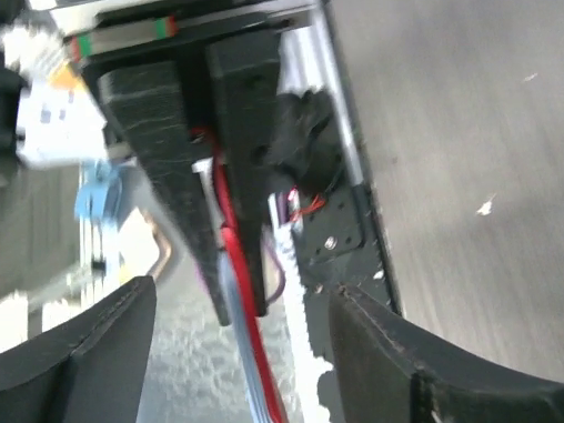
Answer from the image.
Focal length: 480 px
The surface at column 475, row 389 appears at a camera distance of 6 centimeters.
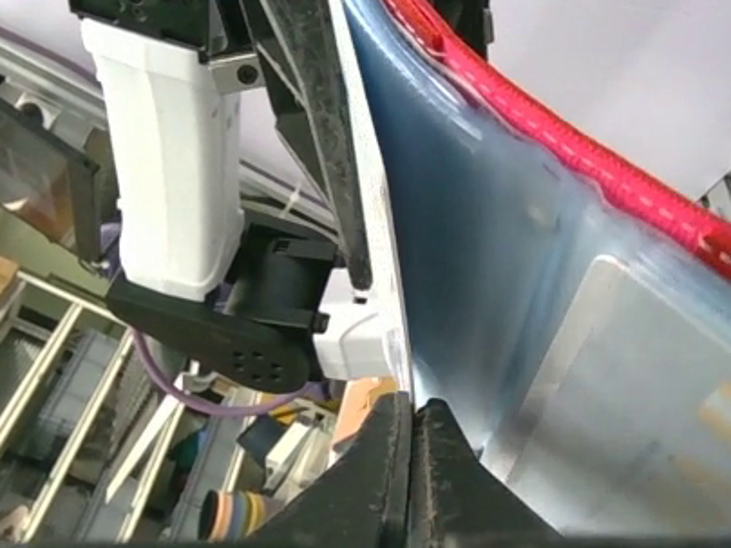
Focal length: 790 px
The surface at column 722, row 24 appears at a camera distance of 62 centimeters.
